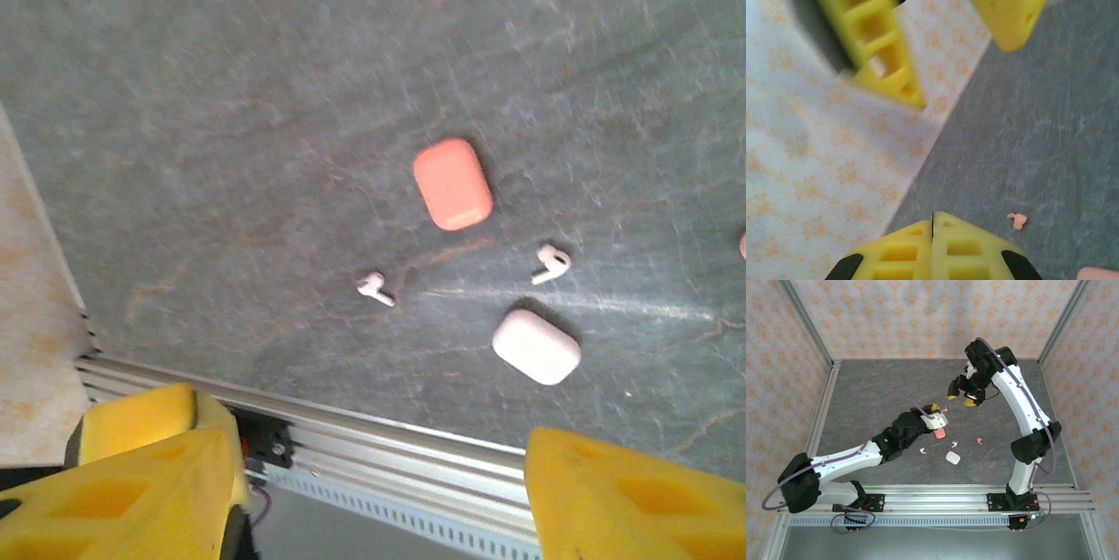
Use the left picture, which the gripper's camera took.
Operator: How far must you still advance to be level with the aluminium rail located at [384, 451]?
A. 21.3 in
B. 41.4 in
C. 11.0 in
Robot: C
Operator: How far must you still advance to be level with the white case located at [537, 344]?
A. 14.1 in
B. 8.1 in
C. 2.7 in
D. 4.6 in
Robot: B
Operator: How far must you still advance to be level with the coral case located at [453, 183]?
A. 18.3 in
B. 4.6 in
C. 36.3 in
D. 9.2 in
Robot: D
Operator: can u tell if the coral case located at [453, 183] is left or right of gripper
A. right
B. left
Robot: A
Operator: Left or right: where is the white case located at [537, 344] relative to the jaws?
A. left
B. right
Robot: B
